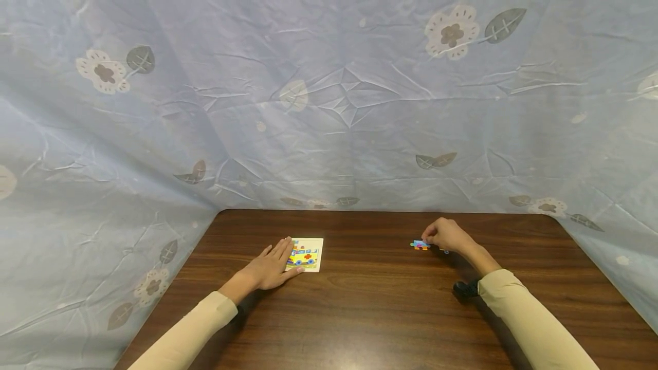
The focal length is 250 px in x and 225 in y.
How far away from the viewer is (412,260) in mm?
613

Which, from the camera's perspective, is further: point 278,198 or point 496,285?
point 278,198

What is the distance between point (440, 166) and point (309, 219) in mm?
410

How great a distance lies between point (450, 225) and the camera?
572mm

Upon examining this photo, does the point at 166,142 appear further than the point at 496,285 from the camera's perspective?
Yes

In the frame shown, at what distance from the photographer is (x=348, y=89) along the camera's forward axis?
47.1 cm

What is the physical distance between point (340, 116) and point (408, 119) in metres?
0.14

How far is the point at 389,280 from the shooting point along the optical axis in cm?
57.9

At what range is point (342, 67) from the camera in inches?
17.24

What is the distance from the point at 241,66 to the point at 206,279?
548mm

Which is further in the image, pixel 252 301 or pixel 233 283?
pixel 252 301

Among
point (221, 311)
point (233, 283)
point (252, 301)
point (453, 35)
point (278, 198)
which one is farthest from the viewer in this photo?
point (278, 198)

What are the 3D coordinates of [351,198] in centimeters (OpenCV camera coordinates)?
(6.4, 4.7, 72.1)

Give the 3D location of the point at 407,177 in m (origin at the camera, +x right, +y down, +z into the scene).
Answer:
(0.200, -0.021, 0.634)

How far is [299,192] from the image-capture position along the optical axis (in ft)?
2.33

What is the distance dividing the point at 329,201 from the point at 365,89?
0.38m

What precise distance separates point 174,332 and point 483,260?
55.4 centimetres

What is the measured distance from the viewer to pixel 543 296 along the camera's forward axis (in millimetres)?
521

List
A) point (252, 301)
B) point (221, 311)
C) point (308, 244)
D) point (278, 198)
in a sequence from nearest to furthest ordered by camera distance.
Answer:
point (221, 311), point (252, 301), point (308, 244), point (278, 198)

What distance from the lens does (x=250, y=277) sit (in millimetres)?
517

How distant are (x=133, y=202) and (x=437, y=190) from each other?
713mm

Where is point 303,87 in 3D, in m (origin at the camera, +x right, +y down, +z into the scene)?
(-0.049, -0.206, 0.475)

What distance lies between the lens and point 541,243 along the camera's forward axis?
24.77 inches
